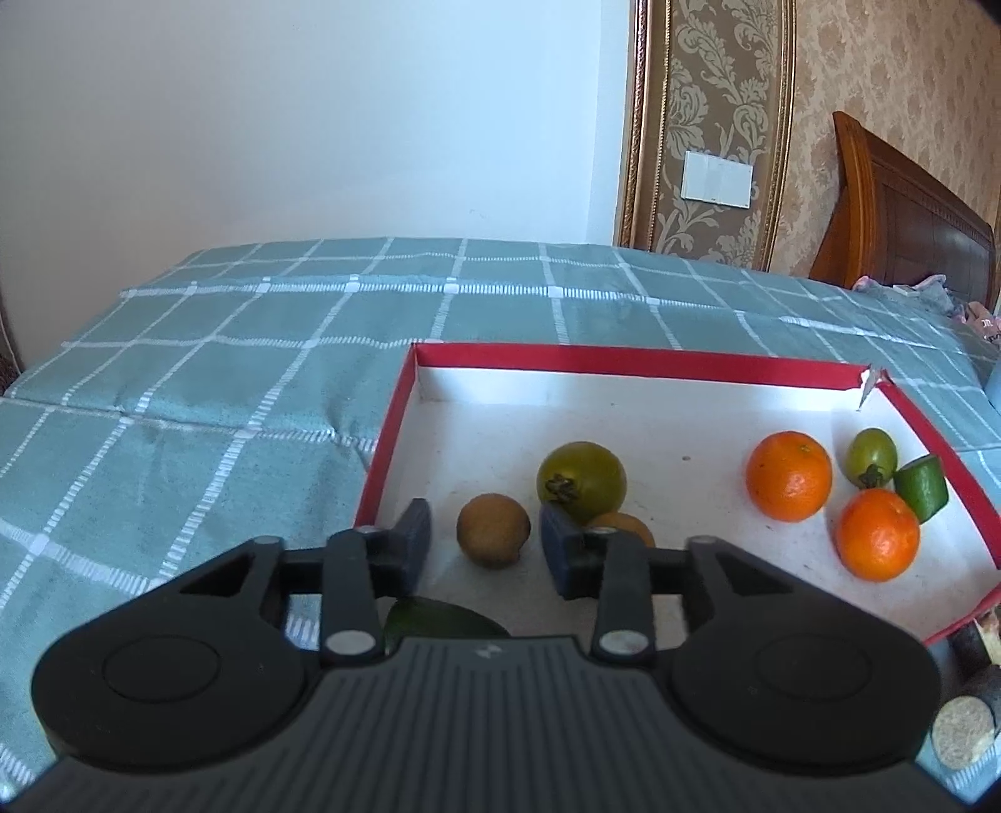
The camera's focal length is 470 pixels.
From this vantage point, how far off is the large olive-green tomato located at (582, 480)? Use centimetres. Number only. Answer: 16.1
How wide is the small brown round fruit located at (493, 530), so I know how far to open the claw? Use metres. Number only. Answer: 0.025
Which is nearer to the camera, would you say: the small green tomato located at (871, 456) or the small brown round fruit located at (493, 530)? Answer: small brown round fruit
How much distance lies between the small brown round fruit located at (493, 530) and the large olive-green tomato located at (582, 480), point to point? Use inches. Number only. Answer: 1.4
